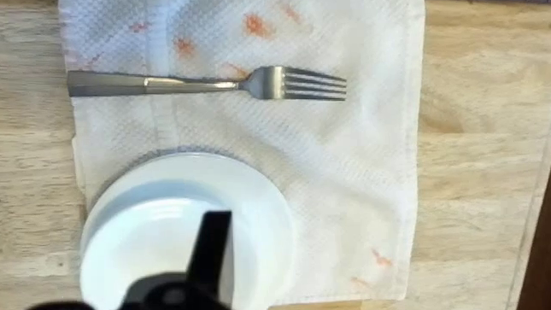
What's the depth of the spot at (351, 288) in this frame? 583 millimeters
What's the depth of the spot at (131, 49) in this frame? 459 millimeters
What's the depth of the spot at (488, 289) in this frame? 615 millimeters
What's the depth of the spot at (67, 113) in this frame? 473 millimeters
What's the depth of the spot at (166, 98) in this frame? 478 millimeters
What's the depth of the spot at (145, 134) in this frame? 486 millimeters
